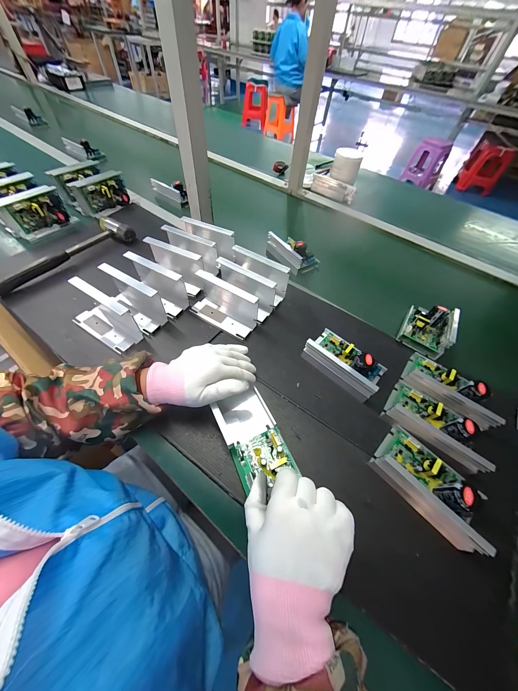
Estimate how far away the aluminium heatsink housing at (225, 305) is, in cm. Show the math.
Endpoints: (194, 274), (258, 307)
Real span: about 13.5 cm
Apparent span = sqrt((258 - 194)^2 + (307 - 274)^2) = 72 px
Focal length: about 230 px
Distance = focal length * real span / apparent span = 230 * 13.5 / 72 = 43.1 cm
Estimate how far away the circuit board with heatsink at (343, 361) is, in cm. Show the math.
Endpoints: (309, 338), (378, 390)
Real span: about 14.8 cm
Apparent span = sqrt((378 - 309)^2 + (390 - 338)^2) = 86 px
Distance = focal length * real span / apparent span = 230 * 14.8 / 86 = 39.6 cm
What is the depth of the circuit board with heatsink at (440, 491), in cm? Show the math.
Endpoints: (379, 445), (495, 554)
Real span: about 20.7 cm
Apparent span = sqrt((495 - 379)^2 + (554 - 445)^2) = 159 px
Distance = focal length * real span / apparent span = 230 * 20.7 / 159 = 29.9 cm
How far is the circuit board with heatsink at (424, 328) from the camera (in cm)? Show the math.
Endpoints: (398, 332), (458, 332)
Real span: about 11.9 cm
Apparent span = 458 - 398 = 60 px
Distance = focal length * real span / apparent span = 230 * 11.9 / 60 = 45.6 cm
